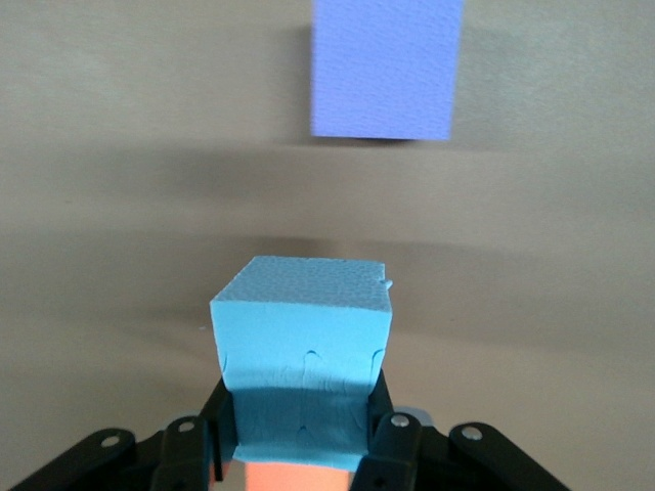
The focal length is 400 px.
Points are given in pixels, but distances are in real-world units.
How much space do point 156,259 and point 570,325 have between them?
0.881ft

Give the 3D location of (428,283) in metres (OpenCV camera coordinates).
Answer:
(0.061, 0.023, 0.247)

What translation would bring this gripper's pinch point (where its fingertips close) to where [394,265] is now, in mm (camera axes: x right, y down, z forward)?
(51, -48, 81)

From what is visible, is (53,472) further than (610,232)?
No

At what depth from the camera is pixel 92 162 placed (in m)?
0.240

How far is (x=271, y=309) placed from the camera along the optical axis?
12.4 cm

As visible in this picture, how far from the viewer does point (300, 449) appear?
5.52 inches

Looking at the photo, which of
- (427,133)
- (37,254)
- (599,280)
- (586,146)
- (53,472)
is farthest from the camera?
(37,254)

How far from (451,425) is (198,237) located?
0.217 m

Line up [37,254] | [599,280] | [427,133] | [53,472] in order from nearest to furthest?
1. [53,472]
2. [427,133]
3. [599,280]
4. [37,254]

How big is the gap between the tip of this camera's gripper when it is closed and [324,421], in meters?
0.029

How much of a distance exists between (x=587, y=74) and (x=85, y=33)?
0.892 ft

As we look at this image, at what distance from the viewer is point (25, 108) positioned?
0.233 m

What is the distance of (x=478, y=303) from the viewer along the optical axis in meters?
0.248

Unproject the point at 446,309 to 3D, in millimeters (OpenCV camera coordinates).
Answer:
(74, 40, 251)

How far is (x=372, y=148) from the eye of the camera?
225 mm

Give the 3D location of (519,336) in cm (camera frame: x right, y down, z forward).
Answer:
(12.2, 5.7, 25.3)

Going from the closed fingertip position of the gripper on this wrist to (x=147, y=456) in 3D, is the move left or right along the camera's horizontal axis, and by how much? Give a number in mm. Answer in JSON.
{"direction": "left", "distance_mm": 40}

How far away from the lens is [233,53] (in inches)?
8.46

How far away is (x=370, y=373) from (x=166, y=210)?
0.176m

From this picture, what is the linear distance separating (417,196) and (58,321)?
261 mm

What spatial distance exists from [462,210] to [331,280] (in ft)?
0.393

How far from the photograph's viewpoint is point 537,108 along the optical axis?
211mm

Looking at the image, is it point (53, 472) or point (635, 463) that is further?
point (635, 463)

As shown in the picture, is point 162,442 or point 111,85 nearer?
point 162,442

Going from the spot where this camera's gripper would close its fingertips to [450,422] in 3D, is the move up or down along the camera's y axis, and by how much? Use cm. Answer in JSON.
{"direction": "down", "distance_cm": 6.5}

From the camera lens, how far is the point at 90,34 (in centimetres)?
21.8
